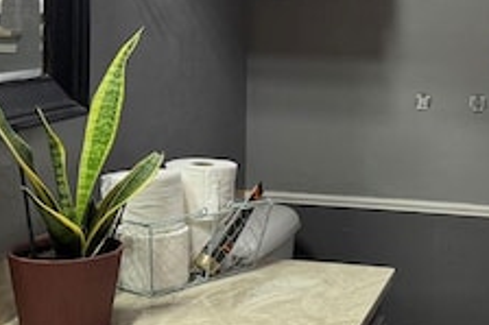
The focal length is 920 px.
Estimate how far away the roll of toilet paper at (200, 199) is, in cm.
167.4
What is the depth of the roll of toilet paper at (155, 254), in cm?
156.1
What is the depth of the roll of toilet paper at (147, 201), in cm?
157.8
